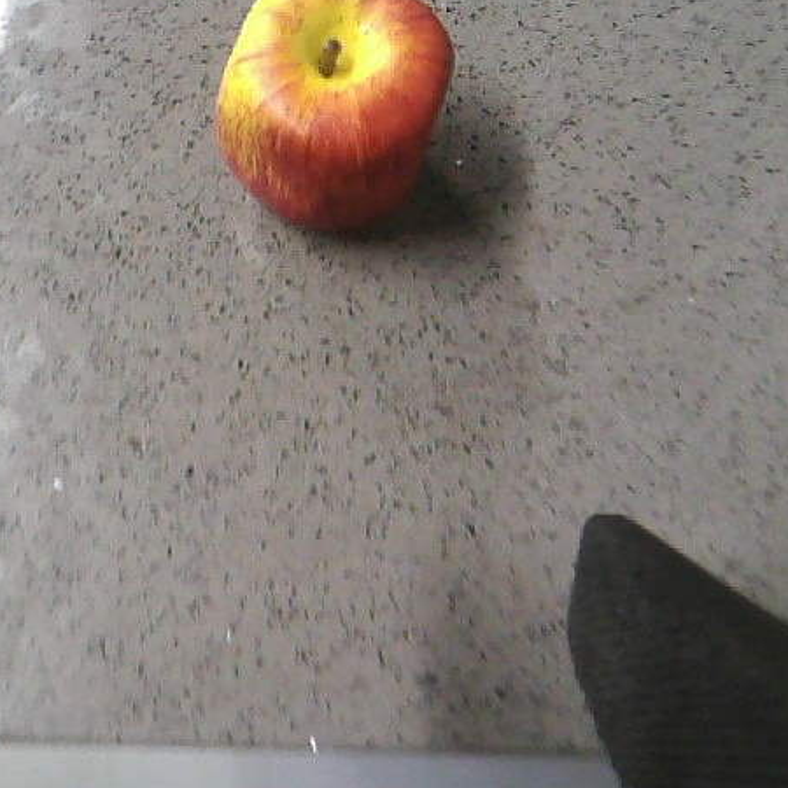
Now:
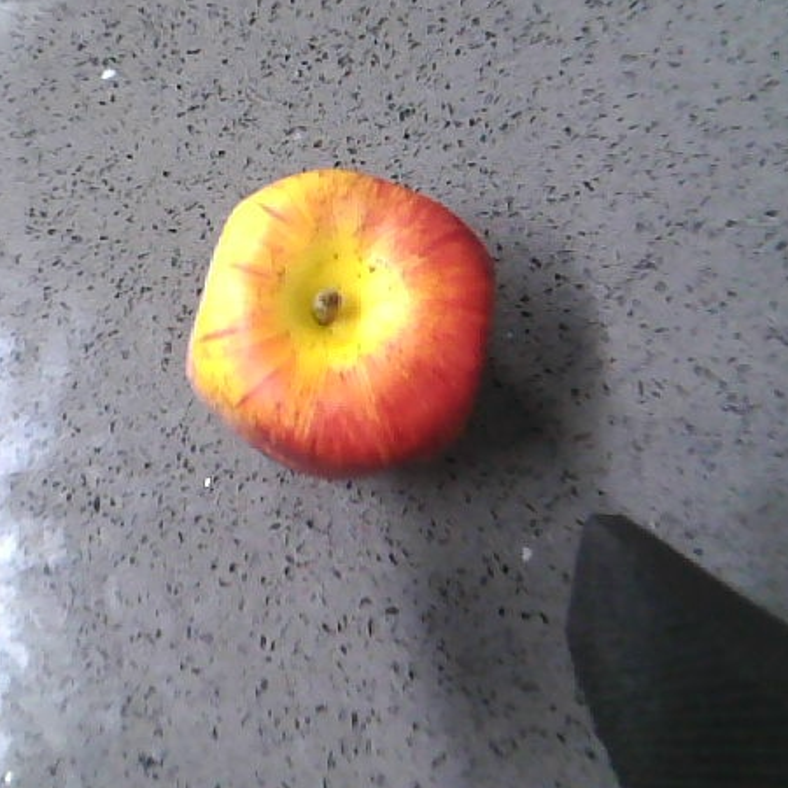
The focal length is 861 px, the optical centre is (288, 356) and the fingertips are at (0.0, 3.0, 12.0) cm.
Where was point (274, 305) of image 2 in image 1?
[292, 41]
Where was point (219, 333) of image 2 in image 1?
[249, 57]
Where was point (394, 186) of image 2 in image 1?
out of view
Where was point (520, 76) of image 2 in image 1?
out of view
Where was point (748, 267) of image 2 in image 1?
[645, 131]
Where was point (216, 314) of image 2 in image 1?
[248, 43]
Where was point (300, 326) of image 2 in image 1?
[309, 64]
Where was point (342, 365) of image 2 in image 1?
[337, 88]
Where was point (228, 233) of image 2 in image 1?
out of view
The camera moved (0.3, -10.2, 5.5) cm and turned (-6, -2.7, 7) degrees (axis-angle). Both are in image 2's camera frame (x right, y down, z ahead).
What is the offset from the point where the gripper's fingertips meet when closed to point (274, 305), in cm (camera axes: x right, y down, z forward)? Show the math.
Same point in image 1: (292, 41)
Lens distortion: small
Corrected for the turn = (292, 41) rotated by (6, 2.7, -7) degrees = (288, -66)
Parallax in y = -66 - 305 = -371 px
Pixels from centre = -66 - 356 = -422 px
Depth = (focal length · move down - pixels from centre · move ahead) / parallax = (861 · (-10.2) - (-422) · 5.5) / (-371) = (-8782.2 - (-2321)) / (-371) = -6461.2 / (-371) = 17.4 cm
Right of the camera = (x - centre x) · depth / focal length = (274 - 288) · 17.4 / 861 = -0.3 cm
Down from the camera = (y - centre y) · depth / focal length = (305 - 356) · 17.4 / 861 = -1.0 cm
Offset = (right, down, depth) - fingertips = (-0.3, -1.0, 17.4) - (0.0, 3.0, 12.0) = (-0.3, -4.0, 5.4) cm
Would closing now pinch that exact spot? no
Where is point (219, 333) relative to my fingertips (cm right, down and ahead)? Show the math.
Same point in image 1: (249, 57)
Lens distortion: small
Corrected for the turn = (249, 57) rotated by (6, 2.7, -7) degrees = (245, -42)
Parallax in y = -42 - 333 = -375 px
Pixels from centre = -42 - 356 = -398 px
Depth = (focal length · move down - pixels from centre · move ahead) / parallax = (861 · (-10.2) - (-398) · 5.5) / (-375) = (-8782.2 - (-2189)) / (-375) = -6593.2 / (-375) = 17.6 cm
Right of the camera = (x - centre x) · depth / focal length = (219 - 288) · 17.6 / 861 = -1.4 cm
Down from the camera = (y - centre y) · depth / focal length = (333 - 356) · 17.6 / 861 = -0.5 cm
Offset = (right, down, depth) - fingertips = (-1.4, -0.5, 17.6) - (0.0, 3.0, 12.0) = (-1.4, -3.5, 5.6) cm
Would closing now pinch that exact spot? no
